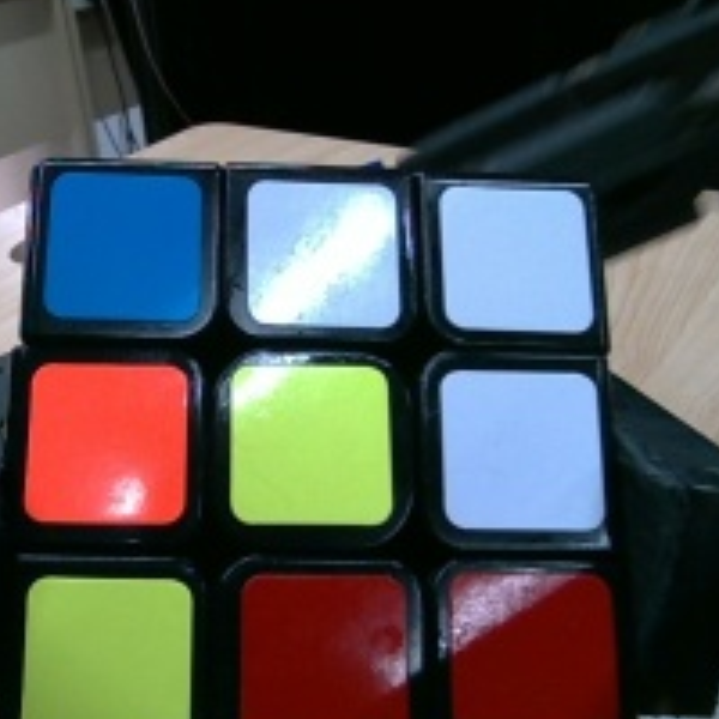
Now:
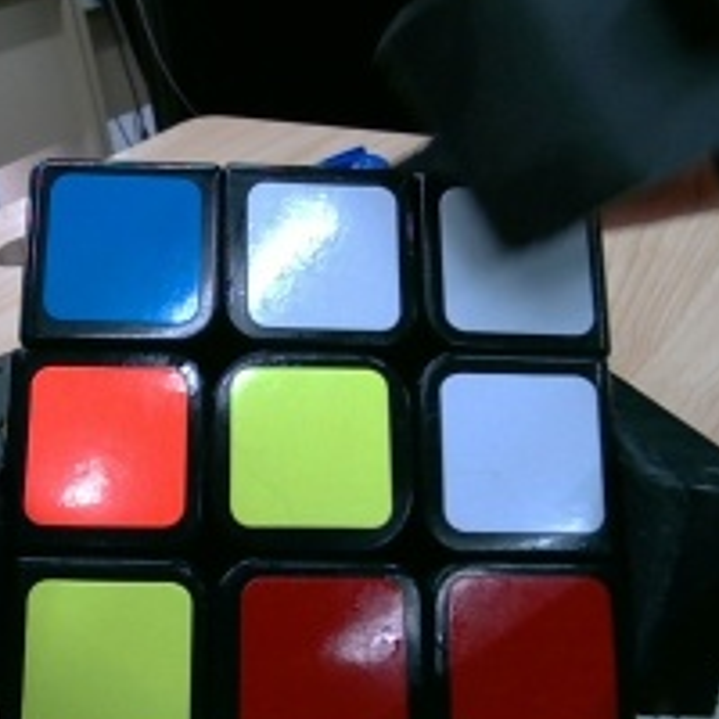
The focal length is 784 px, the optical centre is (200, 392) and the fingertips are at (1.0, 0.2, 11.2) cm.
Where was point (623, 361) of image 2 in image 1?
[629, 371]
